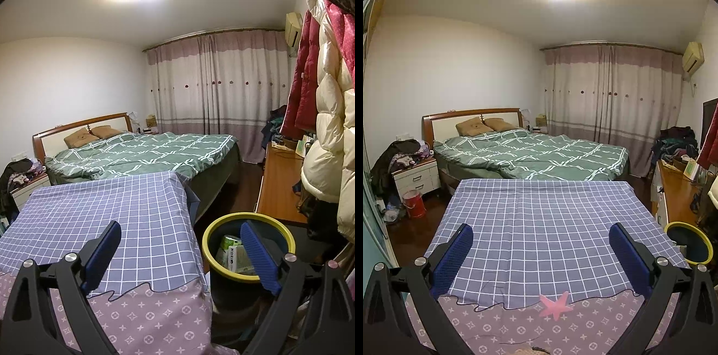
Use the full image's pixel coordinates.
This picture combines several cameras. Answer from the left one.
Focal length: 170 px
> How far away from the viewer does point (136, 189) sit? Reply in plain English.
Approximately 0.55 meters.
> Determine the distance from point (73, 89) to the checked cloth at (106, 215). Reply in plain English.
Approximately 2.74 meters.
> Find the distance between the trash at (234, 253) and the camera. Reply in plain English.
The depth is 0.39 meters.
